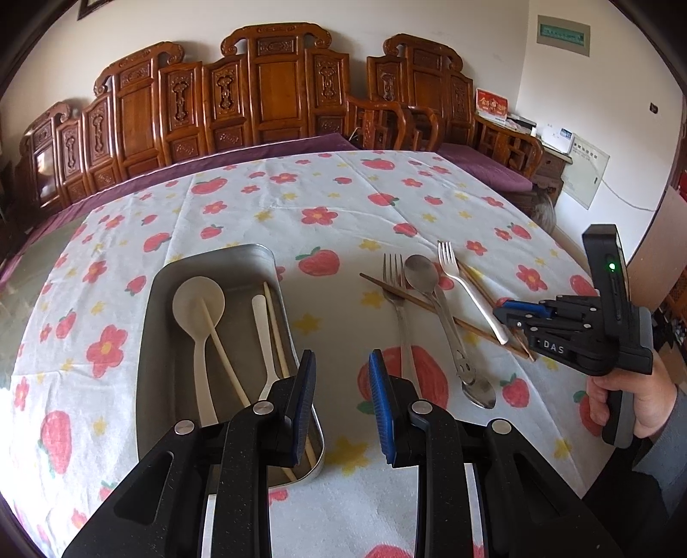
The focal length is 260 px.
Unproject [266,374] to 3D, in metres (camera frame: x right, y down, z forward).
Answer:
(-0.064, 0.069, 0.207)

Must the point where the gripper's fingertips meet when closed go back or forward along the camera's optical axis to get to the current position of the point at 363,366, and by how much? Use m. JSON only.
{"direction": "forward", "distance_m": 0.089}

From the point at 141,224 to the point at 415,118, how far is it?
0.925 metres

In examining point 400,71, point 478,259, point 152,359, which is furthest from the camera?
point 400,71

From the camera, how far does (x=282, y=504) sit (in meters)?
0.137

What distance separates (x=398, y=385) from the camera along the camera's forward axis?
3.68 inches

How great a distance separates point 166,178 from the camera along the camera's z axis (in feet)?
2.618

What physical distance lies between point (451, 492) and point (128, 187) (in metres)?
1.294

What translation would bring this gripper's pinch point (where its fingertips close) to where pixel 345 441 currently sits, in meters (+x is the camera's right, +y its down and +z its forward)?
(0.002, 0.076, 0.044)

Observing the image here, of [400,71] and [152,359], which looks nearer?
[152,359]

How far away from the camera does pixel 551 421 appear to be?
0.571ft

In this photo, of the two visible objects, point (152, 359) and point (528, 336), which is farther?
point (528, 336)

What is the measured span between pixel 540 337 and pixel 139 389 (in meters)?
0.311

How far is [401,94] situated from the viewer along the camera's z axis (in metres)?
1.081

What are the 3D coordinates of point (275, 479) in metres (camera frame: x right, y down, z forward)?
(-0.048, 0.134, 0.150)

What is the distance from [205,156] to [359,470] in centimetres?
129.4

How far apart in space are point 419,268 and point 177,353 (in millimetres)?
273

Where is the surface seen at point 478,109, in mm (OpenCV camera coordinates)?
(849, -1151, 1204)

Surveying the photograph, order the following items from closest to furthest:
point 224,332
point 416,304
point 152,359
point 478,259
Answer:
point 152,359
point 224,332
point 416,304
point 478,259

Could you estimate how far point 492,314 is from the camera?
0.256m

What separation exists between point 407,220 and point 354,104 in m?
0.974

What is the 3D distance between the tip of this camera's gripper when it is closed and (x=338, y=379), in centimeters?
8.9

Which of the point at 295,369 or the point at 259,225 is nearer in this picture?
the point at 295,369

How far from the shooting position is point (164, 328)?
0.662 ft

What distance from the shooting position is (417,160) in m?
0.616

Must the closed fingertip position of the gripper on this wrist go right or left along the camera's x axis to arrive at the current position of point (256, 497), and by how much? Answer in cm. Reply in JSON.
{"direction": "left", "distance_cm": 1.9}

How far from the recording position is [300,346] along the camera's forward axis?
0.756ft
